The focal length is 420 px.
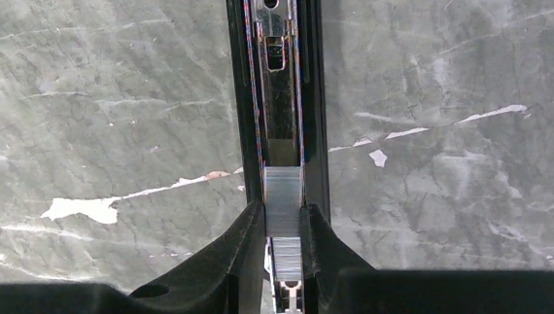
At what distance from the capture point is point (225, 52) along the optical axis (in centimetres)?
16.0

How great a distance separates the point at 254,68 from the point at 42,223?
0.132 meters

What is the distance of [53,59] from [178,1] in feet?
0.176

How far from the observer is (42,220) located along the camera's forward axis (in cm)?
19.7

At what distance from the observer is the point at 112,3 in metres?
0.154

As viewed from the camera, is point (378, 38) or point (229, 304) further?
point (378, 38)

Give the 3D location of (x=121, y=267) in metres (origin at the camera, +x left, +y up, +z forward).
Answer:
(0.075, -0.054, 0.209)

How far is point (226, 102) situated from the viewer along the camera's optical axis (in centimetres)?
16.9

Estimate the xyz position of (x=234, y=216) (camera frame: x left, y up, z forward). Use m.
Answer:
(0.019, -0.027, 0.193)

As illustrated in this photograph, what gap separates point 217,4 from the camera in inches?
6.01

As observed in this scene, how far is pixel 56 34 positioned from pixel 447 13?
144 mm

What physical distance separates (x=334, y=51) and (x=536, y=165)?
103mm

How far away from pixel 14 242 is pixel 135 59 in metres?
0.112

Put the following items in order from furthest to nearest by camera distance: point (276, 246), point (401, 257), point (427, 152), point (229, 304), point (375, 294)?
point (401, 257)
point (427, 152)
point (276, 246)
point (229, 304)
point (375, 294)

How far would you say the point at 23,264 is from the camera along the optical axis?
20.9 centimetres

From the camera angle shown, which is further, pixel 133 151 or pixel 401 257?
pixel 401 257

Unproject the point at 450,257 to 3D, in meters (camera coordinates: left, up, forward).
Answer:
(-0.085, -0.049, 0.201)

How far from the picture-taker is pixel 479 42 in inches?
6.09

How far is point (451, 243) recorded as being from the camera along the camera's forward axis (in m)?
0.197

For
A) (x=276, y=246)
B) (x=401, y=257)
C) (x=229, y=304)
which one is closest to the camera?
(x=229, y=304)

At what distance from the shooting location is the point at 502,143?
0.173 meters

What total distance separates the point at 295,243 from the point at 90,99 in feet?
0.322
